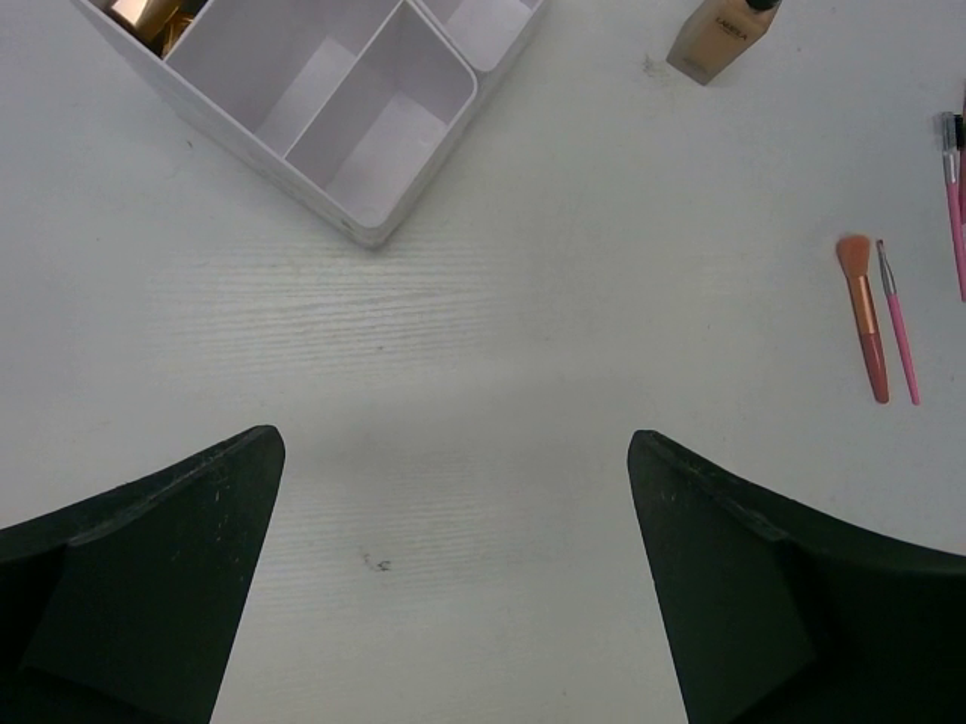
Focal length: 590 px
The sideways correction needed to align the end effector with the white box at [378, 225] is 4.3 centimeters left.
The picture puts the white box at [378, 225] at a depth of 28.2 centimeters.
